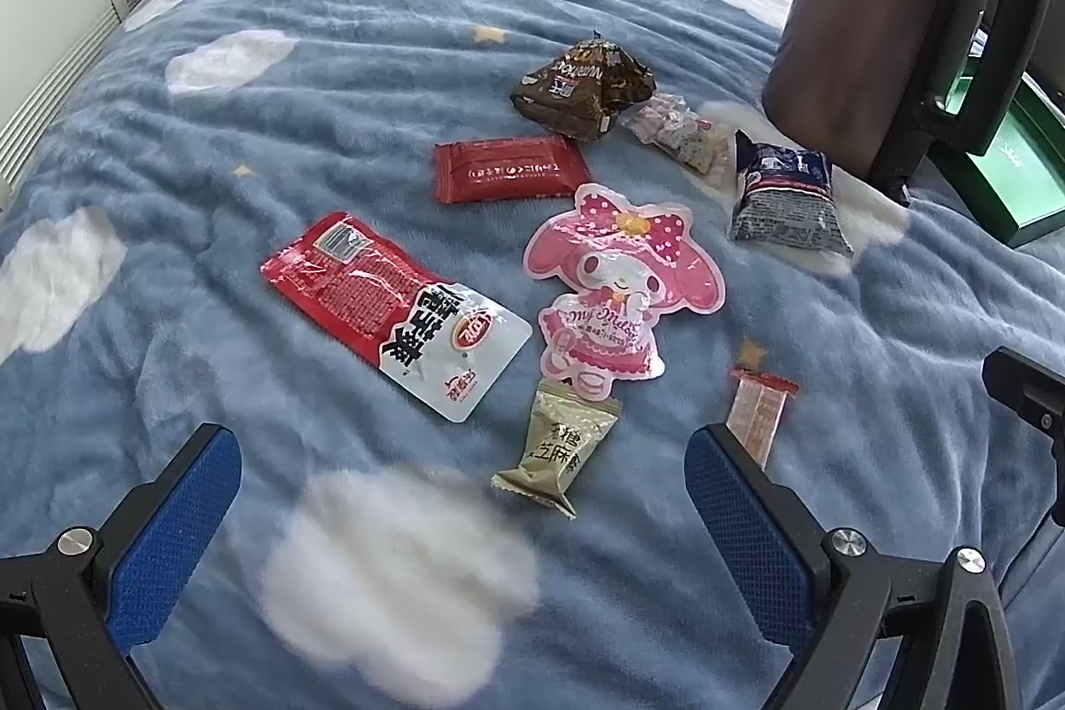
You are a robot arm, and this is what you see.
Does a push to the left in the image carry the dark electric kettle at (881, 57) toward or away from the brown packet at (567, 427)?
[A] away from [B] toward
[B] toward
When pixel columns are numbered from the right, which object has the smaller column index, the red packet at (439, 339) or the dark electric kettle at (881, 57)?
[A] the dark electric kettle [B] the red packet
[A] the dark electric kettle
